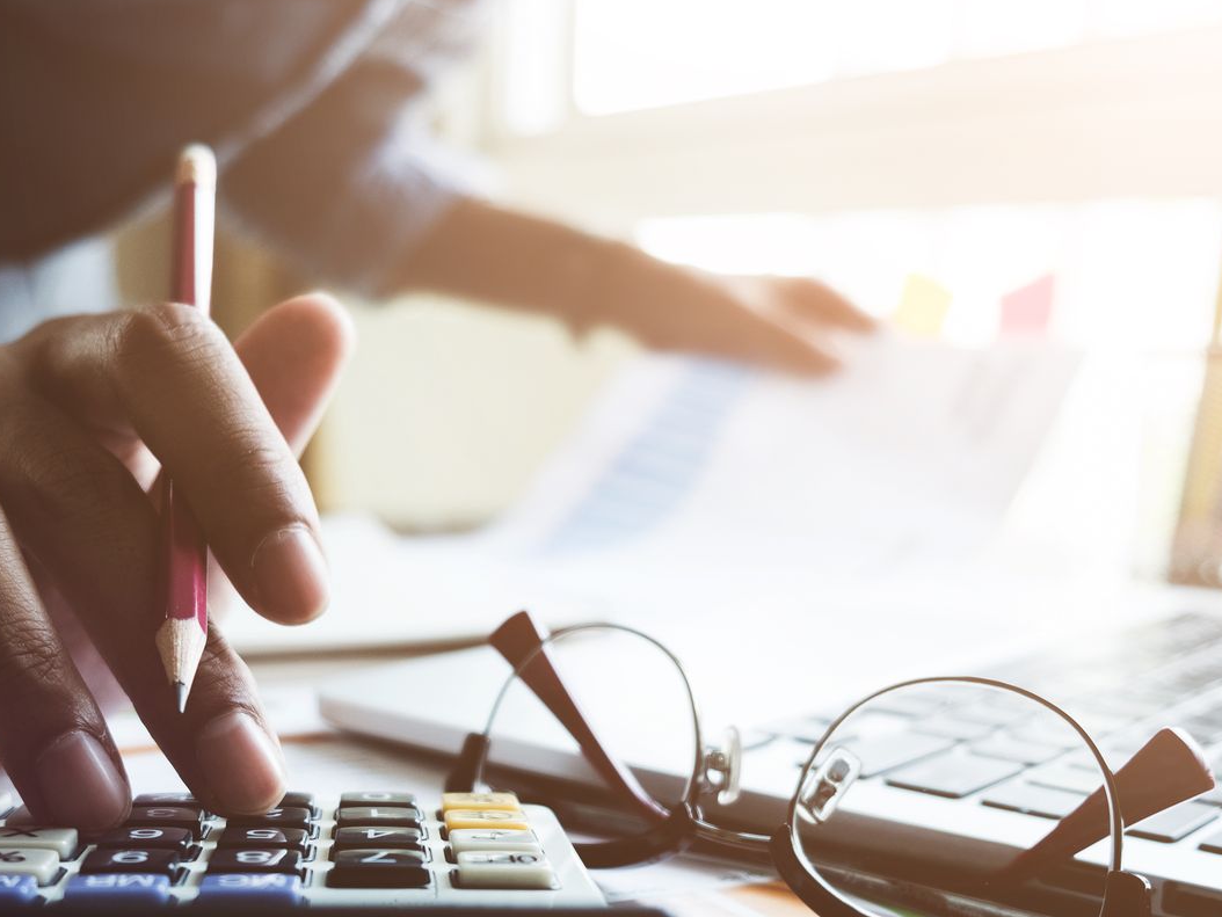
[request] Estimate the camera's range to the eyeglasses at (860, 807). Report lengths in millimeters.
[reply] 318 mm.
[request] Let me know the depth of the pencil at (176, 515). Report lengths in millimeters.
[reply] 304 mm.
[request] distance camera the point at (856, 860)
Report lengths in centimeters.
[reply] 31.6 cm.
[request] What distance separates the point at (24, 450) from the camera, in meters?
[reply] 0.325 m.
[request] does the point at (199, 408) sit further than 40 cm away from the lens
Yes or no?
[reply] No.
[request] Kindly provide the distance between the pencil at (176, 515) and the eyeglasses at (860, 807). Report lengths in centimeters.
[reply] 14.2 cm.
